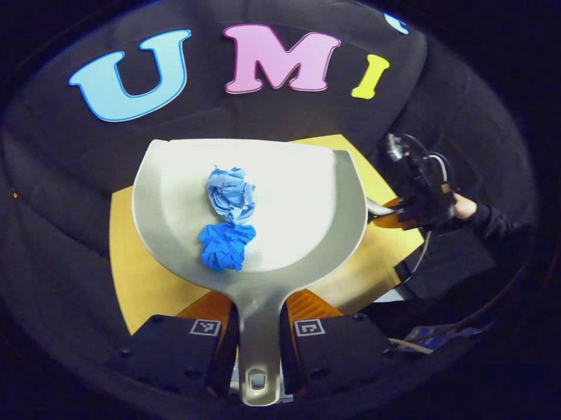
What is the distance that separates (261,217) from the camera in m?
0.158

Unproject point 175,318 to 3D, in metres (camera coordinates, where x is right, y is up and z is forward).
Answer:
(-0.049, -0.060, 0.065)

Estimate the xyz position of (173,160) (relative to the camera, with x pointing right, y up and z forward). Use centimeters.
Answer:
(-9.5, 5.2, 14.2)

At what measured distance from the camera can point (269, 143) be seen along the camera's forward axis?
16.5 centimetres

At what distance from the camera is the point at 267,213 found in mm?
159

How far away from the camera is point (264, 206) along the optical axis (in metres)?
0.160

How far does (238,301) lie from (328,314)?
54mm

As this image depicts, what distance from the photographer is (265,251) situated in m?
0.150

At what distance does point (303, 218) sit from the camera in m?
0.164

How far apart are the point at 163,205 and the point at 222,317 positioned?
112 millimetres

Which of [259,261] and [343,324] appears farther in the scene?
[259,261]

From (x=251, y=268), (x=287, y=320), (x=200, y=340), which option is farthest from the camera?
(x=251, y=268)

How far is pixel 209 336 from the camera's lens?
57 mm

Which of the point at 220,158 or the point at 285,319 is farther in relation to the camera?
the point at 220,158

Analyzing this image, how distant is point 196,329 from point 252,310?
1.72 inches

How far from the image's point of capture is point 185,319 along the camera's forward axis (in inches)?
2.59

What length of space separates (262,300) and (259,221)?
74 mm
